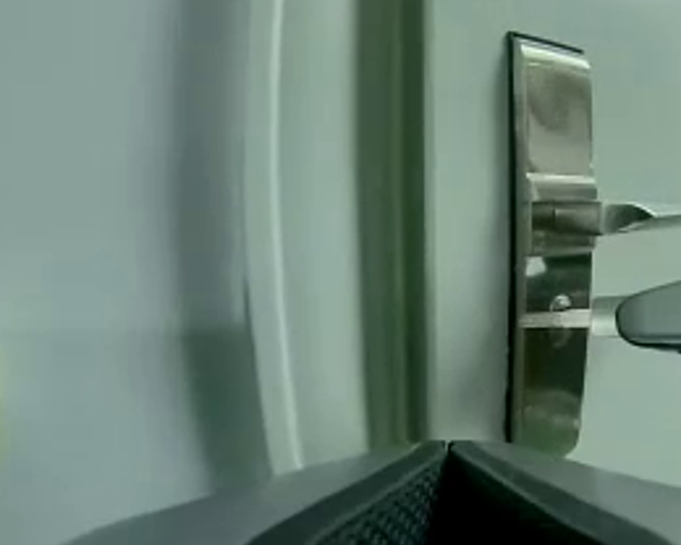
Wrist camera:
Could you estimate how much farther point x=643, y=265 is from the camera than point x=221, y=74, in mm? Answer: My estimate is 48 millimeters.
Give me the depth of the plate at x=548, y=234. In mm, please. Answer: I'd say 239 millimeters.
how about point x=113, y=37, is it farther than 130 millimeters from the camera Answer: yes
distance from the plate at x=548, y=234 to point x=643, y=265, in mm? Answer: They're about 123 millimeters apart.
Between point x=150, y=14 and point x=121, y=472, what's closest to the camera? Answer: Point x=150, y=14 is nearer.
